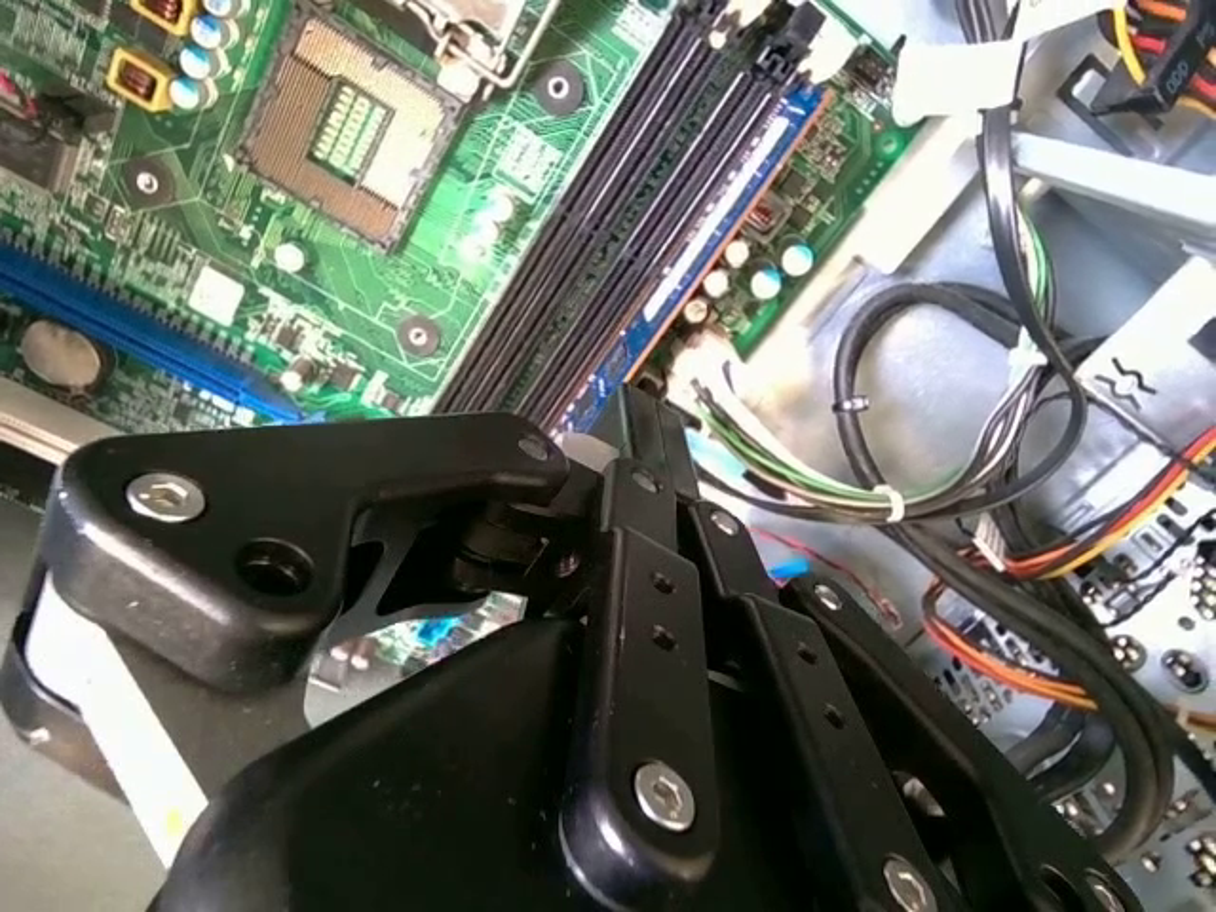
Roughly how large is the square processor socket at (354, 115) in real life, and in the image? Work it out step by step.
Actual size ≈ 4.1 cm
Endpoints: (308, 203), (386, 57)
Size in the image = √((386 - 308)² + (203 - 57)²) = 166 px
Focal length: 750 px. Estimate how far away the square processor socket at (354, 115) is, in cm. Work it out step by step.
Depth = focal length × actual size / size in the image = 750 × 4.1 / 166 = 18.5 cm
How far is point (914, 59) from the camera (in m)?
0.155
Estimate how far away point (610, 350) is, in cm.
20.0
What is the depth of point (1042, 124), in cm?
19.1
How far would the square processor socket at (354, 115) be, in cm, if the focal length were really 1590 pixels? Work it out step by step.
Depth = focal length × actual size / size in the image = 1590 × 4.1 / 166 = 39.3 cm
